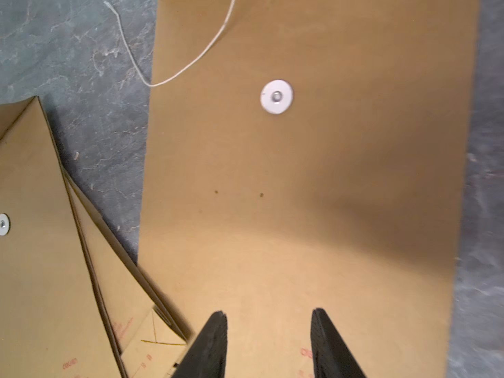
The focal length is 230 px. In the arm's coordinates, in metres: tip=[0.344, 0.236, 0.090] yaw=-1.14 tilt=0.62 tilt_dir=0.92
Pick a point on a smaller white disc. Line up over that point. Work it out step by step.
Smaller white disc: pixel (2, 225)
Where the gripper would land: (303, 282)
Gap right in the image ~ -0.362 m
Gap up in the image ~ 0.032 m
Image right, in the arm's axes = (cos(yaw), sin(yaw)) = (cos(-1.14), sin(-1.14)) = (0.418, -0.909)
Image up, in the arm's axes = (-sin(yaw), cos(yaw)) = (0.909, 0.418)
Move = gap right * image right + gap up * image up = -0.362 * (0.418, -0.909) + 0.032 * (0.909, 0.418) = (-0.122, 0.342) m
Target = tip + move = (0.344, 0.236) + (-0.122, 0.342) = (0.222, 0.578) m
Distance to move = sqrt((-0.122)**2 + 0.342**2) = 0.363 m
Lined up to begin with (within 0.02 m)? 0.363 >= 0.02, so no
